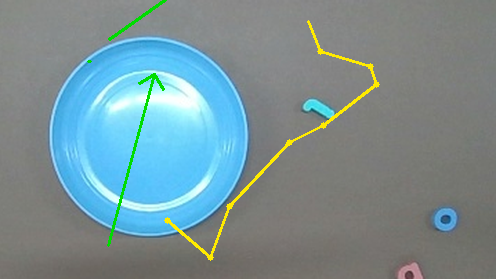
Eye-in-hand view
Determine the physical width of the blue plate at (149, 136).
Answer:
19.8 centimeters.
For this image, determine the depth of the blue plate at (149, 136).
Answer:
55.0 centimeters.
